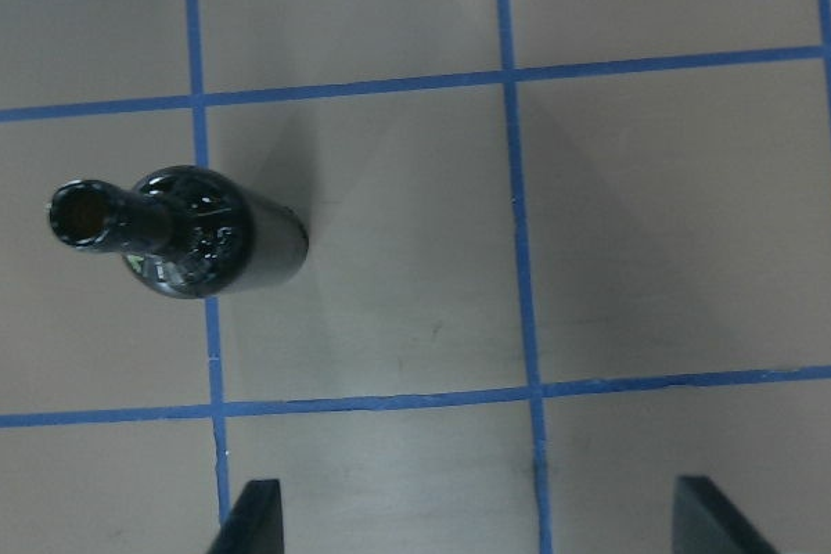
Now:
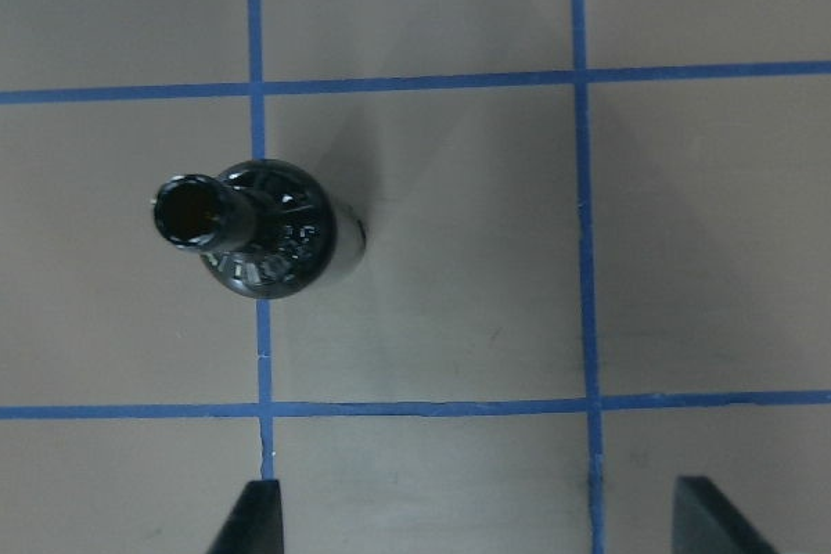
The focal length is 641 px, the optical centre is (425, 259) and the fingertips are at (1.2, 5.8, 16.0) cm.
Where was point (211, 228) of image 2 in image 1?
[103, 230]
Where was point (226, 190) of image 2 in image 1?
[128, 195]
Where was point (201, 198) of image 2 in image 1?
[94, 202]
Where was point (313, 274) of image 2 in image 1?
[235, 273]
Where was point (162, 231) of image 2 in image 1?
[57, 233]
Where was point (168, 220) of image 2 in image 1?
[63, 224]
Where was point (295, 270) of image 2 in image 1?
[216, 270]
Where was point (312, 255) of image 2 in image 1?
[230, 255]
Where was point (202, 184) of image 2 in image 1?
[95, 190]
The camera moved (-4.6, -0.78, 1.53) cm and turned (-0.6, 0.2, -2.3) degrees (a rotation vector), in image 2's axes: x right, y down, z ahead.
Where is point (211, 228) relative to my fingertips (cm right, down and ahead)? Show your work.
In image 1: (103, 230)
Lens distortion: small
Without the rotation = (103, 230) rotated by (0.6, -0.2, 2.3) degrees = (102, 210)
Disparity in x = 102 - 211 = -109 px
Pixels from centre = 102 - 425 = -323 px
Depth = (focal length * move right - pixels from centre * move ahead) / disparity = (641 * (-4.6) - (-323) * 1.53) / (-109) = (-2948.6 - (-494.19)) / (-109) = -2454.41 / (-109) = 22.5 cm
Right of the camera = (x - centre x) * depth / focal length = (211 - 425) * 22.5 / 641 = -7.5 cm
Down from the camera = (y - centre y) * depth / focal length = (228 - 259) * 22.5 / 641 = -1.1 cm
Offset = (right, down, depth) - fingertips = (-7.5, -1.1, 22.5) - (1.2, 5.8, 16.0) = (-8.7, -6.9, 6.5) cm
Between the fingers? no
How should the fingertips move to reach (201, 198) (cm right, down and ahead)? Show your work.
In image 1: (94, 202)
Lens distortion: small
Without the rotation = (94, 202) rotated by (0.6, -0.2, 2.3) degrees = (93, 182)
Disparity in x = 93 - 201 = -108 px
Pixels from centre = 93 - 425 = -332 px
Depth = (focal length * move right - pixels from centre * move ahead) / disparity = (641 * (-4.6) - (-332) * 1.53) / (-108) = (-2948.6 - (-507.96)) / (-108) = -2440.64 / (-108) = 22.6 cm
Right of the camera = (x - centre x) * depth / focal length = (201 - 425) * 22.6 / 641 = -7.9 cm
Down from the camera = (y - centre y) * depth / focal length = (198 - 259) * 22.6 / 641 = -2.2 cm
Offset = (right, down, depth) - fingertips = (-7.9, -2.2, 22.6) - (1.2, 5.8, 16.0) = (-9.1, -8.0, 6.6) cm
Between the fingers? no
